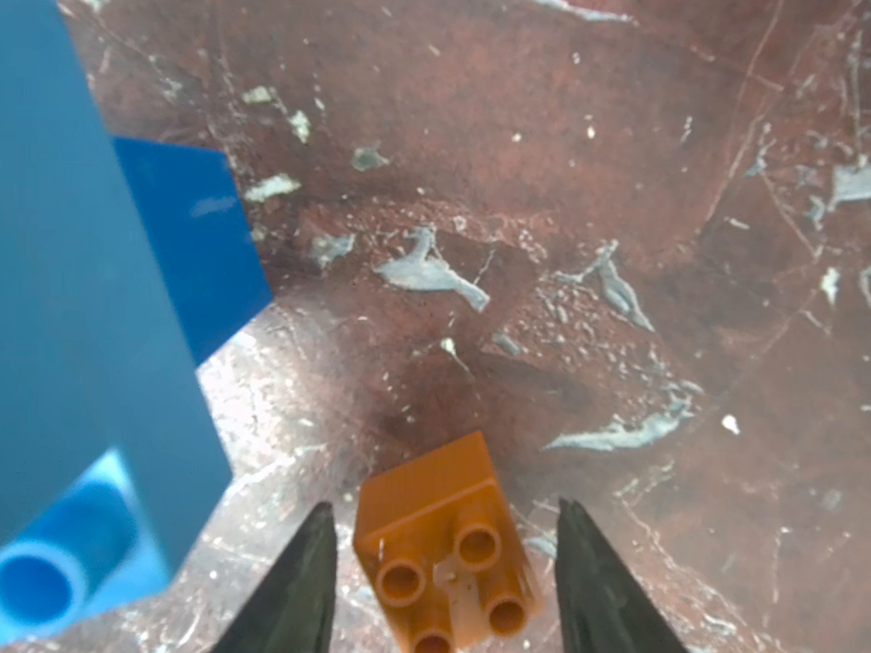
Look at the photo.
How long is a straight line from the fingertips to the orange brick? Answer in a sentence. The fingertips are 0.006 m from the orange brick.
